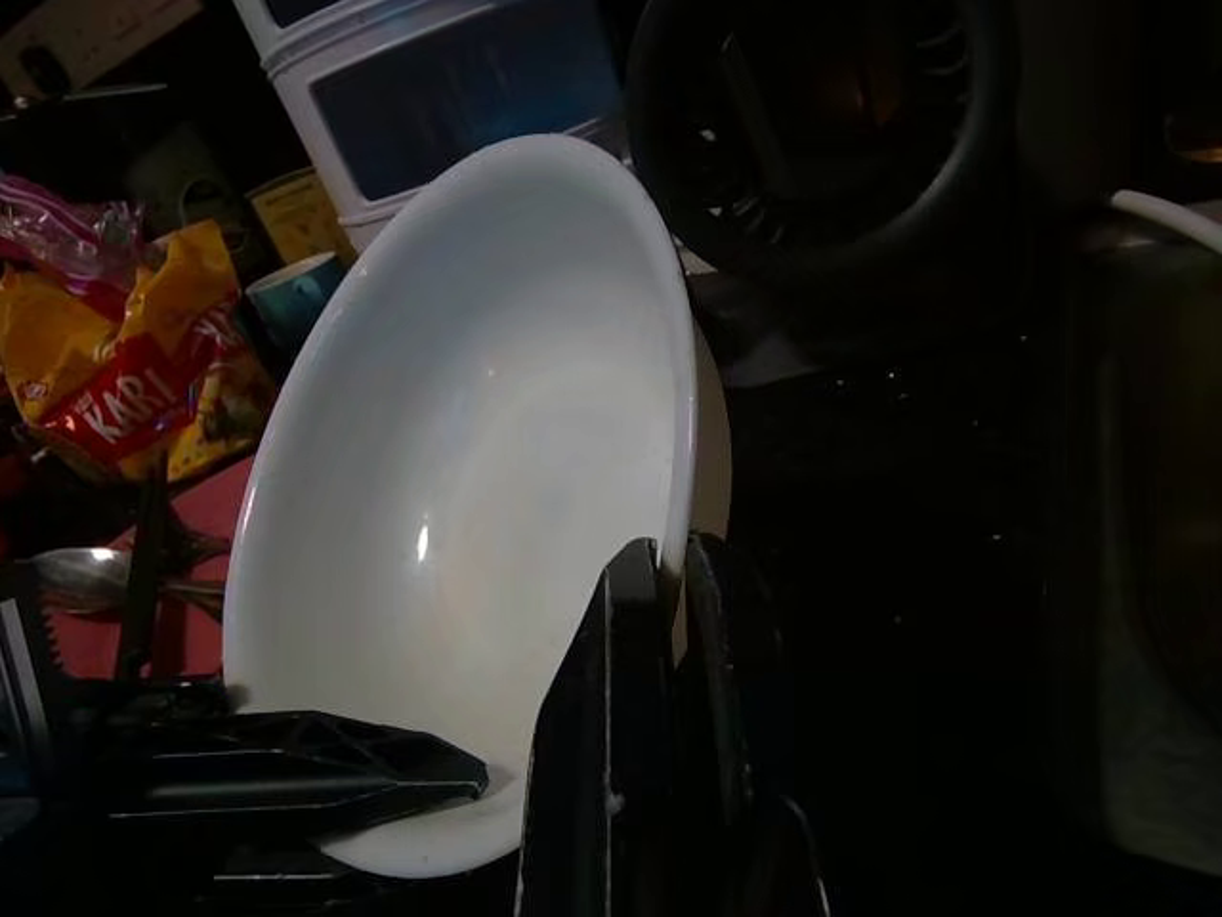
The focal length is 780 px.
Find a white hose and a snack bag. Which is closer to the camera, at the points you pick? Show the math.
White hose: at (1152, 209), depth ≈ 37.0 cm
Snack bag: at (146, 377), depth ≈ 48.9 cm
Comparison: 37.0 < 48.9
Closer to the camera: white hose
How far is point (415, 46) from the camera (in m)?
0.450
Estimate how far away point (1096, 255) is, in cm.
37.1
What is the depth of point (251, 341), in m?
0.547
